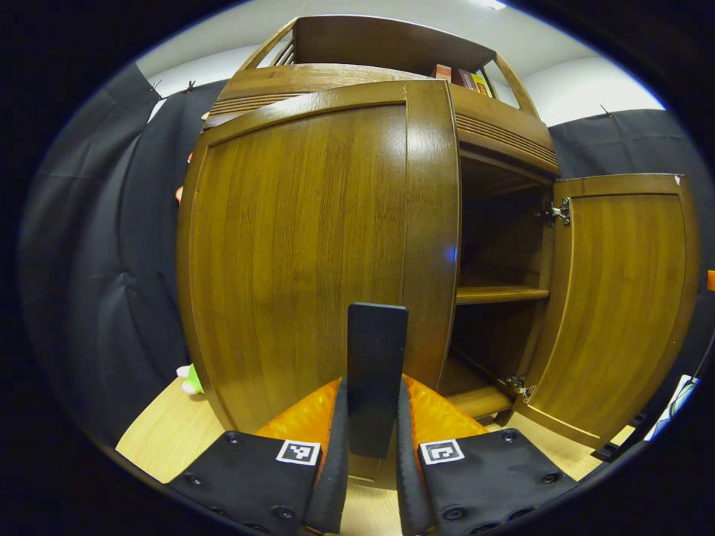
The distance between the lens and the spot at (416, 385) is 11 centimeters.
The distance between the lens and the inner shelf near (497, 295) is 28 centimeters.
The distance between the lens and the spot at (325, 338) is 18 centimeters.
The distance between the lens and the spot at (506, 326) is 42 centimeters.
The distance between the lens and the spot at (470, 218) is 56 centimeters.
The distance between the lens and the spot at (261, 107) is 18 centimeters.
